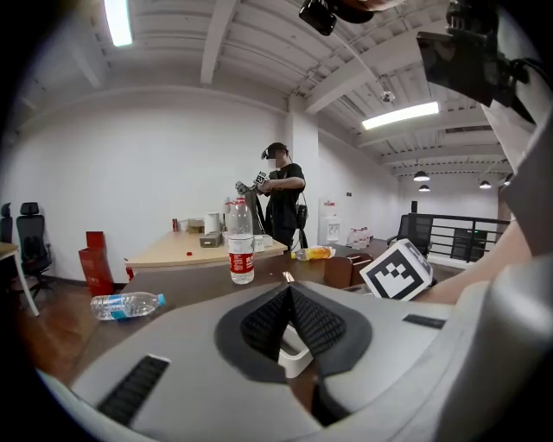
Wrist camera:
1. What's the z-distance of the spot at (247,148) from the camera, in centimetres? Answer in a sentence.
The spot at (247,148) appears at a camera distance of 156.0 centimetres.
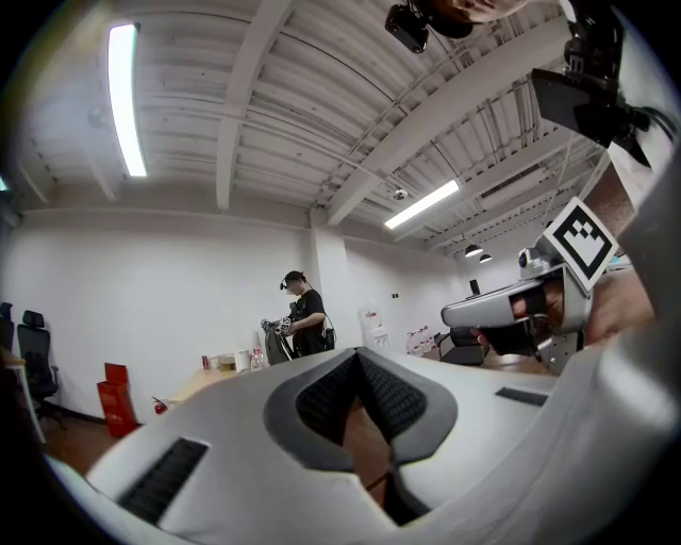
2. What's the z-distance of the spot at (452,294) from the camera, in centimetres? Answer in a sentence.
The spot at (452,294) appears at a camera distance of 479.4 centimetres.
